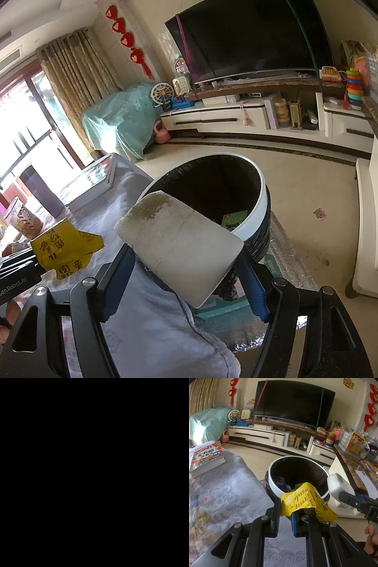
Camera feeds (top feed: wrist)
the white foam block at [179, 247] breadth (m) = 0.042
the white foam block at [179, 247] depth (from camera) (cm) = 9.0
